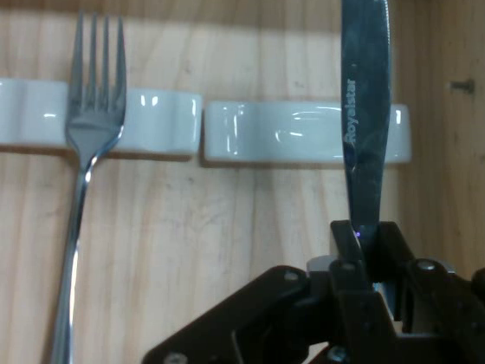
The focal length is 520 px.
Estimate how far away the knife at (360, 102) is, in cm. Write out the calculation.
True size ≈ 1.6 cm
Opposite edges: (341, 102), (390, 102)
Size in pixels = 390 - 341 = 49 px
Distance = focal length * true size / size in pixels = 520 * 1.6 / 49 = 17.0 cm
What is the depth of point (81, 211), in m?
0.256
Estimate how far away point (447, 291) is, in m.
0.119
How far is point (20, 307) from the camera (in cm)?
25.6
